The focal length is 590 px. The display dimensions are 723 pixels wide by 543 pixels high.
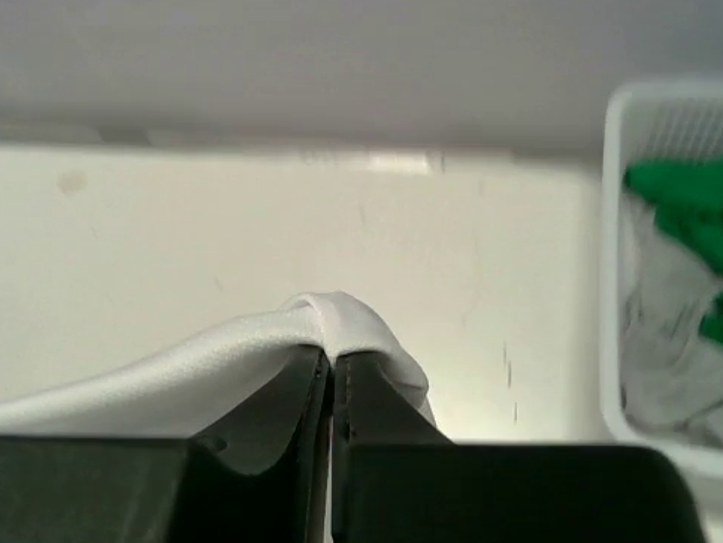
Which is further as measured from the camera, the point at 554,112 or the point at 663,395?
the point at 554,112

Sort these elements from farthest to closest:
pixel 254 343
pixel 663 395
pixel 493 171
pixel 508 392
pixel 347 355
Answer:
pixel 493 171, pixel 508 392, pixel 663 395, pixel 254 343, pixel 347 355

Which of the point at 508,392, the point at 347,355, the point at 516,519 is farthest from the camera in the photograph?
the point at 508,392

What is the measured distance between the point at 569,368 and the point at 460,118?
28.7 centimetres

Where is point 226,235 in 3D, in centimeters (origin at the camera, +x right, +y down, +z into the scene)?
(-15.3, -4.1, 66.5)

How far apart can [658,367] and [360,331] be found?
443 mm

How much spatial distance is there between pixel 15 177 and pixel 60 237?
13.3 centimetres

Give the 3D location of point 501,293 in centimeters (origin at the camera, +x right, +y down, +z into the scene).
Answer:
(13.9, 2.2, 58.2)

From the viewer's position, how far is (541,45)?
0.533 m

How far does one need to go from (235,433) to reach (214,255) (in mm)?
594

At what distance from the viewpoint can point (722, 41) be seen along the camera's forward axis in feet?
1.618

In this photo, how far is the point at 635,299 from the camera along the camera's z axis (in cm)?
53.3

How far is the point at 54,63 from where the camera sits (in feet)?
2.221

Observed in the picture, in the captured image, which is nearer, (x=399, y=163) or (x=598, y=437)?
(x=598, y=437)

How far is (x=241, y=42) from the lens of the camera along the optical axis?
595 mm

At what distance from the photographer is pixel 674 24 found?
48.8 cm

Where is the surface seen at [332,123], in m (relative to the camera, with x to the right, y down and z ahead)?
(-0.034, -0.173, 0.684)

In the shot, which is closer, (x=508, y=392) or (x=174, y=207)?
(x=508, y=392)

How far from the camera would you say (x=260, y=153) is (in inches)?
28.34

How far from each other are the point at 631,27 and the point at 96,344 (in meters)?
0.605

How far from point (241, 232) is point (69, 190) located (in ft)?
0.815

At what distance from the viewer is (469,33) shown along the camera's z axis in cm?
53.5

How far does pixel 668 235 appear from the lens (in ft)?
1.843
